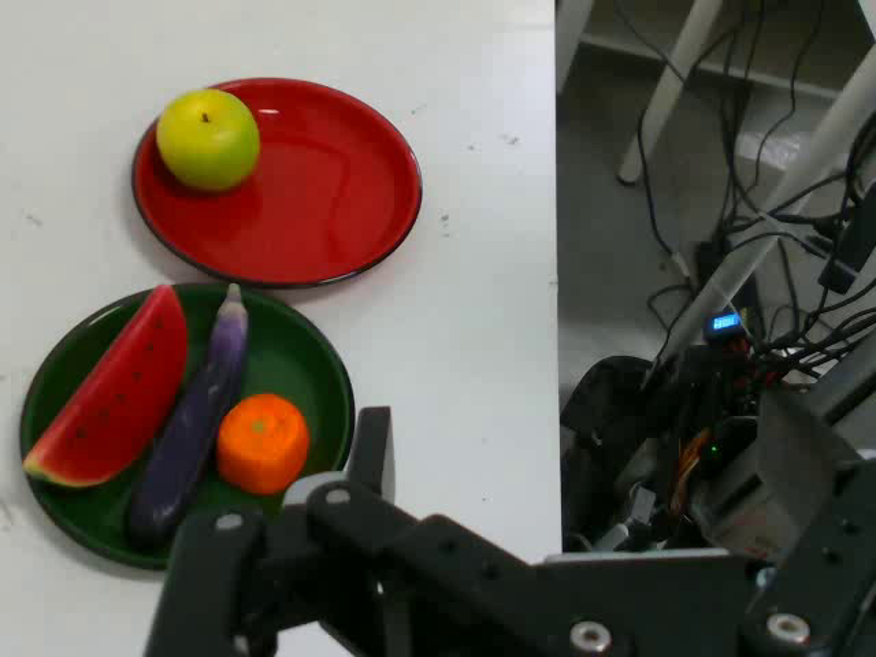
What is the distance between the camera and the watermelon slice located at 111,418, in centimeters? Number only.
55.0
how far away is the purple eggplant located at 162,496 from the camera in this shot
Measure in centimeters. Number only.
53.7
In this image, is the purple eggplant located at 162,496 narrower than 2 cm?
No.
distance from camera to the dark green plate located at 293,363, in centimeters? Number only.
64.0
